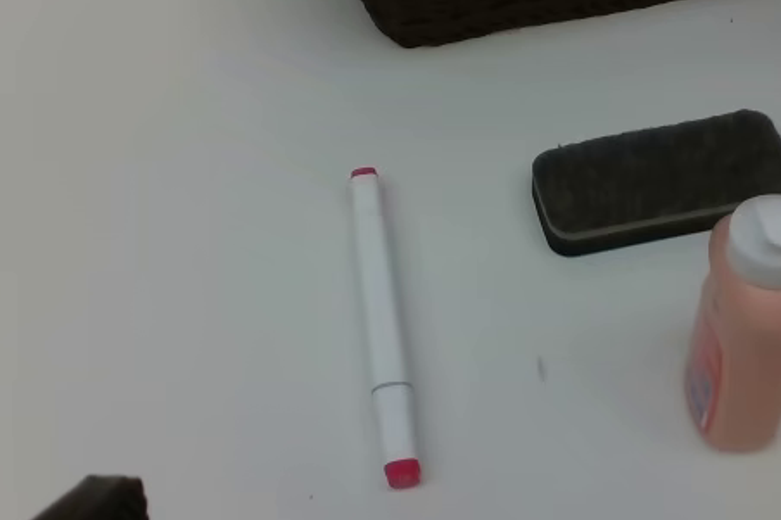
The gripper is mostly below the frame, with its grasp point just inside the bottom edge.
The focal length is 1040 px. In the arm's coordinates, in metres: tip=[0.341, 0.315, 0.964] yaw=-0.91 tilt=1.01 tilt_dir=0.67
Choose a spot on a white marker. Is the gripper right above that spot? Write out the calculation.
White marker: at (382, 330)
Where the gripper would land: below the picture
Error right in the picture ~ -0.034 m
Error up in the picture ~ 0.166 m
Picture right, in the arm's axes = (cos(yaw), sin(yaw)) = (cos(-0.91), sin(-0.91)) = (0.614, -0.790)
Picture up, in the arm's axes = (-sin(yaw), cos(yaw)) = (0.790, 0.614)
Move = error right * picture right + error up * picture up = -0.034 * (0.614, -0.790) + 0.166 * (0.790, 0.614) = (0.110, 0.129) m
Goal = tip + move = (0.341, 0.315) + (0.110, 0.129) = (0.451, 0.444) m
Distance to move = sqrt(0.110**2 + 0.129**2) = 0.170 m
Lined up (within 0.02 m)? 0.170 >= 0.02, so no
